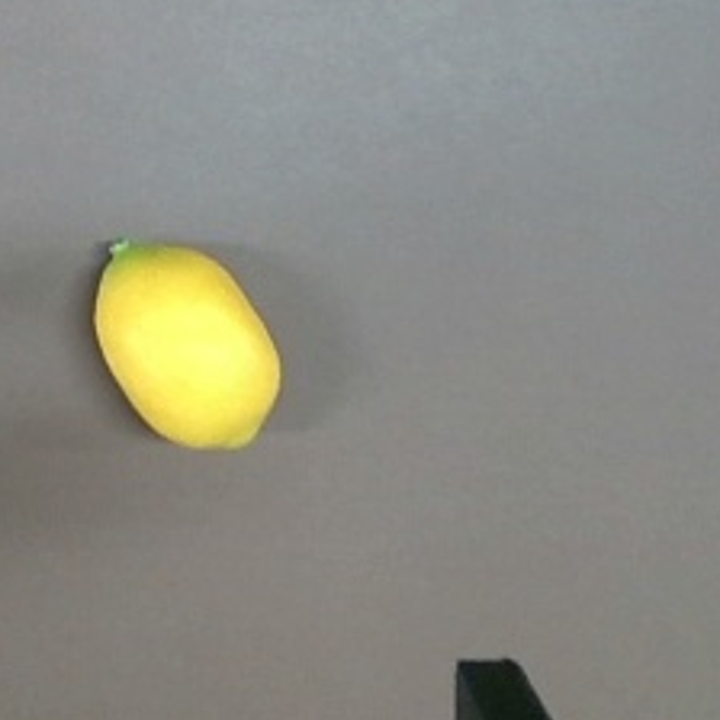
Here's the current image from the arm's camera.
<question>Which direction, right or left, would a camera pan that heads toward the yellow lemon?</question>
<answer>left</answer>
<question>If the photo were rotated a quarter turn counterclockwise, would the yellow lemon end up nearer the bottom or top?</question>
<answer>bottom</answer>
